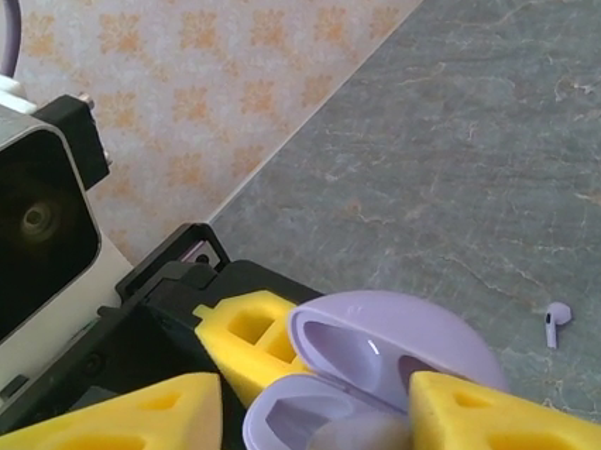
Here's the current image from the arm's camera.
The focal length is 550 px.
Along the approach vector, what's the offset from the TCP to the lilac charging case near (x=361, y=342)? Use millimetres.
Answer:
14
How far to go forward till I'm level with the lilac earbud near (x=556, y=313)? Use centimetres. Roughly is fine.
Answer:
24
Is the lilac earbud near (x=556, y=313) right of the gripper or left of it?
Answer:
right
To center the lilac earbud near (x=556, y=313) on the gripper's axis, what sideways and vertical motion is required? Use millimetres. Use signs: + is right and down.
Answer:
[171, 175]
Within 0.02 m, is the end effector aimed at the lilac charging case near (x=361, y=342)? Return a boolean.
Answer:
true
